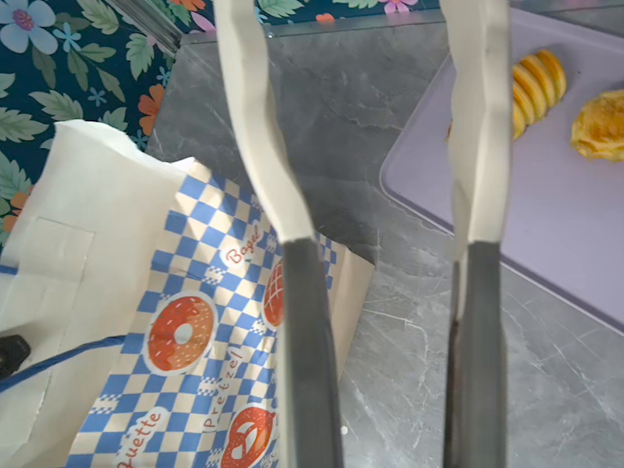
### Point (x=396, y=347) — depth in meters? Round it. Number only.
0.42

### Compute the norm of the vector from point (x=430, y=247) to point (x=186, y=301). Report lengths in meters. Round it. Number only.
0.28

### Please tell me the depth of point (x=131, y=266) as seen from the camera. Report lengths in meters. Round it. Number only.
0.38

### Tell me the distance from the camera to point (x=177, y=221). Report lengths in meters. Round it. Number only.
0.25

